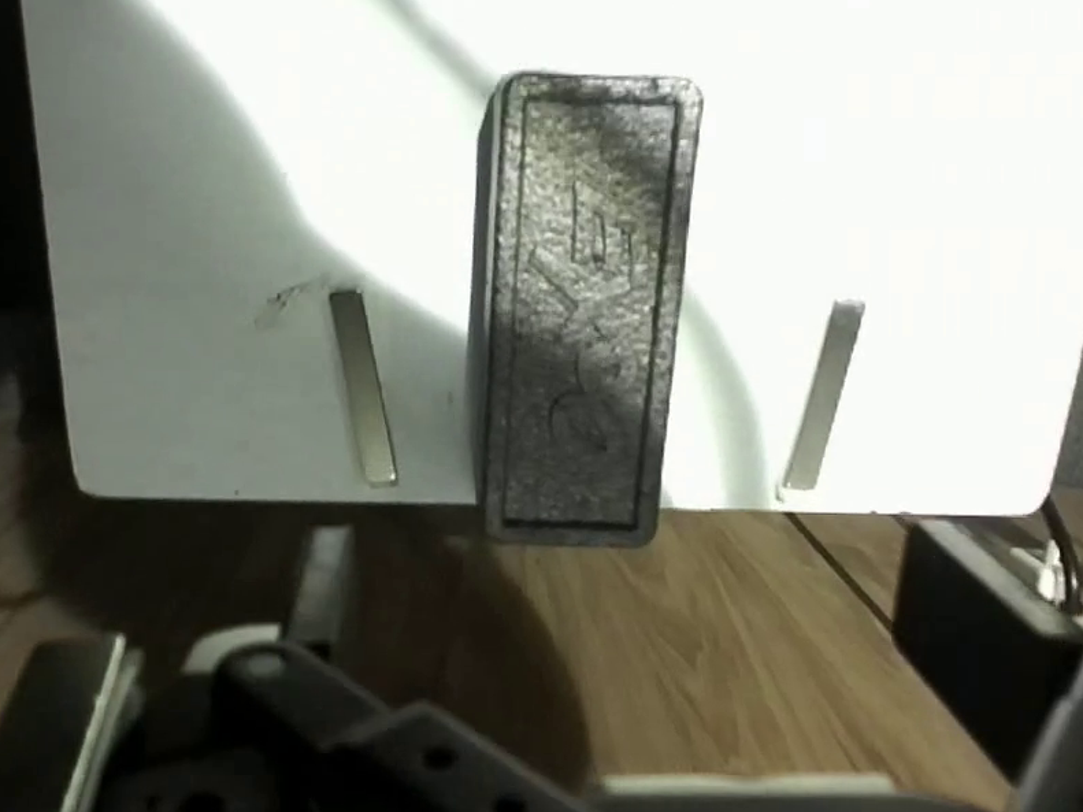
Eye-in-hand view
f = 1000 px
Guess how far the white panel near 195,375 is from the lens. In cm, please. ~30.7 cm
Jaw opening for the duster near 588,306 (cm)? ~5.6 cm
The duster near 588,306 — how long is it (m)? ~0.127 m
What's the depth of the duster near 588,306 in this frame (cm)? ~27.3 cm
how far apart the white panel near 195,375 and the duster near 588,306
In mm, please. ~122 mm
